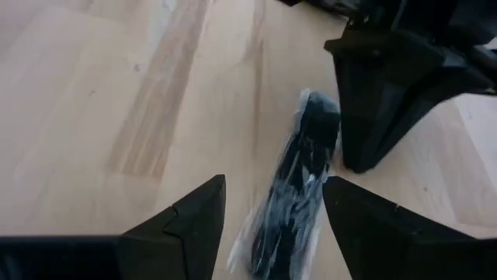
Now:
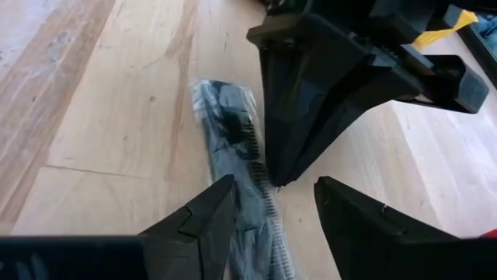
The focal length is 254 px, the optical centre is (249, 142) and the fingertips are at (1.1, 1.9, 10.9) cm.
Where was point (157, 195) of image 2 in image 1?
[247, 171]
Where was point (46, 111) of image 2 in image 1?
[169, 105]
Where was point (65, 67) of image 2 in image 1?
[177, 73]
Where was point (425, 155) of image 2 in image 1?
[487, 144]
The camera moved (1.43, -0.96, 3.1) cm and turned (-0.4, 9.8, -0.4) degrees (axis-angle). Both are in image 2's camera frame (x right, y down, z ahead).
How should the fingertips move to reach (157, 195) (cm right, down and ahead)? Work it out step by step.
Same point in image 1: (247, 171)
Lens distortion: small
Corrected for the turn = (247, 171) rotated by (0.4, -9.8, 0.4) degrees = (203, 169)
Shift in x = 203 - 157 = 46 px
Pixels from centre = 203 - 249 = -46 px
Depth = (focal length * move right - pixels from centre * move ahead) / shift = (254 * 1.43 - (-46) * 3.1) / 46 = (363.22 - (-142.6)) / 46 = 505.82 / 46 = 11.0 cm
Right of the camera = (x - centre x) * depth / focal length = (157 - 249) * 11.0 / 254 = -4.0 cm
Down from the camera = (y - centre y) * depth / focal length = (195 - 142) * 11.0 / 254 = 2.3 cm
From the fingertips = (right, down, depth) - fingertips = (-4.0, 2.3, 11.0) - (1.1, 1.9, 10.9) = (-5.1, 0.4, 0.1) cm
Would closing now pinch that exact spot? no
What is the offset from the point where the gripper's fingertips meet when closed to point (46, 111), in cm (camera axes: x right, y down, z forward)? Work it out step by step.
Same point in image 1: (169, 105)
Lens distortion: small
Corrected for the turn = (169, 105) rotated by (0.4, -9.8, 0.4) degrees = (118, 100)
Shift in x = 118 - 46 = 72 px
Pixels from centre = 118 - 249 = -131 px
Depth = (focal length * move right - pixels from centre * move ahead) / shift = (254 * 1.43 - (-131) * 3.1) / 72 = (363.22 - (-406.1)) / 72 = 769.32 / 72 = 10.7 cm
Right of the camera = (x - centre x) * depth / focal length = (46 - 249) * 10.7 / 254 = -8.6 cm
Down from the camera = (y - centre y) * depth / focal length = (111 - 142) * 10.7 / 254 = -1.3 cm
From the fingertips = (right, down, depth) - fingertips = (-8.6, -1.3, 10.7) - (1.1, 1.9, 10.9) = (-9.7, -3.2, -0.2) cm
Would closing now pinch that exact spot? no
